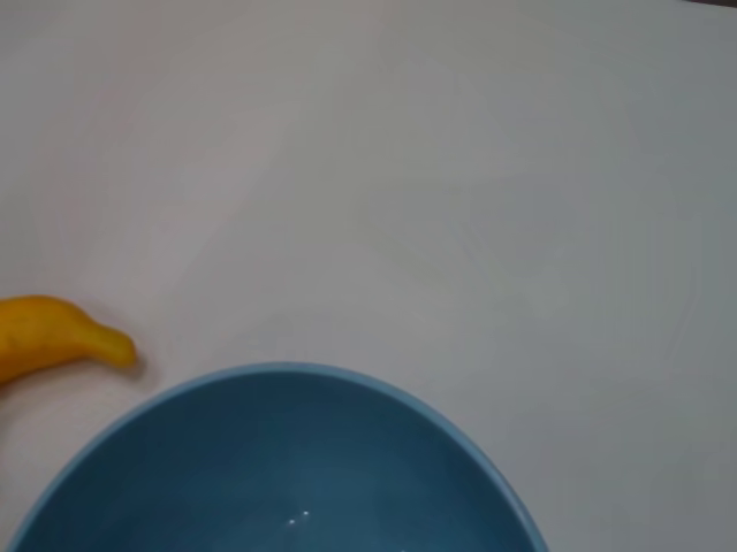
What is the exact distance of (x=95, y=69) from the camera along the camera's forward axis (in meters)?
0.447

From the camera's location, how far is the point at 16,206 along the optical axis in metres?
0.382

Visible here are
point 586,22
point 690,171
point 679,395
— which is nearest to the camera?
point 679,395

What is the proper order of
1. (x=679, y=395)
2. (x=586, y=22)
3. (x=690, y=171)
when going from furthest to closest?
(x=586, y=22) > (x=690, y=171) > (x=679, y=395)

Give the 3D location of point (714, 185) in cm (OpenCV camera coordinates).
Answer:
(16.0, -4.4, 33.4)

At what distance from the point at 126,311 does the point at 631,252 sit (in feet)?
0.776

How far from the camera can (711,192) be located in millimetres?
332

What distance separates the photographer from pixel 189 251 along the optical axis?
1.147ft

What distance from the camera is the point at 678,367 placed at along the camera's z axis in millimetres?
287

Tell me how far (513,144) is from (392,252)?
9.0 cm

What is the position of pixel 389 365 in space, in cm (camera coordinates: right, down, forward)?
(0.6, 3.8, 30.1)

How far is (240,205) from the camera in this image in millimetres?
363

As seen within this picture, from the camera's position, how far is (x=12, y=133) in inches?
16.54

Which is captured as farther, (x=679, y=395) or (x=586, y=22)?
(x=586, y=22)

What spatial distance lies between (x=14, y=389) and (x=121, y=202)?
110 mm

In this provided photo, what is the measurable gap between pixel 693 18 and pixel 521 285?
0.674 ft

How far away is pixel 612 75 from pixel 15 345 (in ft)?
1.053

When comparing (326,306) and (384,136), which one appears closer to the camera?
(326,306)

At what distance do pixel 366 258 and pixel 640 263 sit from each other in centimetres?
12.5

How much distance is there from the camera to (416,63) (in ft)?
1.336

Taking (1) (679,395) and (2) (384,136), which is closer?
(1) (679,395)

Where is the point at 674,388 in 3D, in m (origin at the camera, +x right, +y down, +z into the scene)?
(0.120, 0.045, 0.283)

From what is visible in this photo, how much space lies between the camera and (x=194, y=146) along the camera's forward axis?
0.391m
